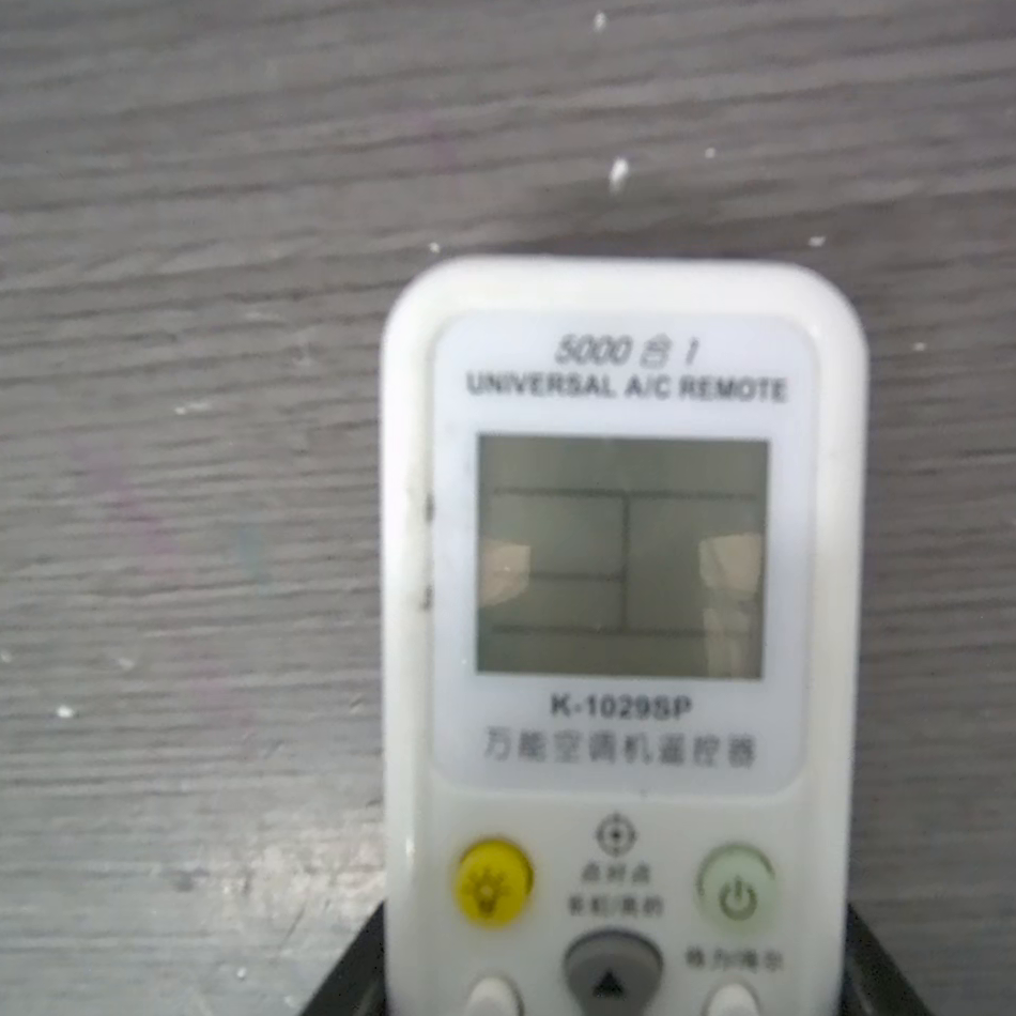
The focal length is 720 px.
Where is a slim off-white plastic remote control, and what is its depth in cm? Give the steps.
Position in the image: (617, 409)
Edges: (384, 706), (852, 706)
Apparent size = 852 - 384 = 468 px
Real size ≈ 4.6 cm
Distance = focal length · real size / apparent size = 720 · 4.6 / 468 = 7.1 cm
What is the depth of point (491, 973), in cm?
7.0
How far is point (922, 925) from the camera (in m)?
0.097
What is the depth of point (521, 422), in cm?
7.0
